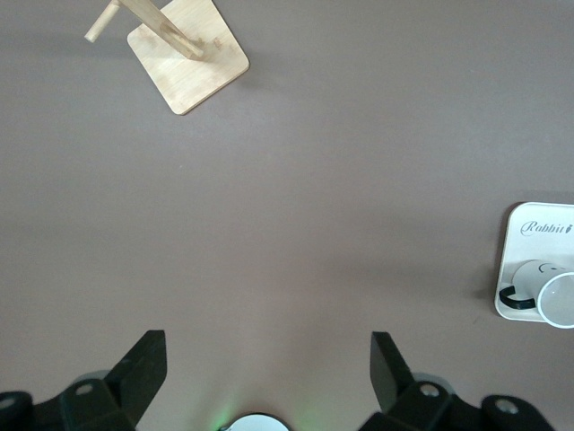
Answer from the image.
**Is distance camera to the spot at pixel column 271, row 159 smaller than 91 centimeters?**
Yes.

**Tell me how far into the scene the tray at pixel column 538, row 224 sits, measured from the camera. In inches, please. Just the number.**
24.4

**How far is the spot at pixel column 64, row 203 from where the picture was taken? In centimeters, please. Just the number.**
65.9

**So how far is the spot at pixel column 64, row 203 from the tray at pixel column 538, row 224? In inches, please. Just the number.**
34.7

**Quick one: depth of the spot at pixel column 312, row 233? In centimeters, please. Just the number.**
64.5

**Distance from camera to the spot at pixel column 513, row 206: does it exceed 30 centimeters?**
Yes.

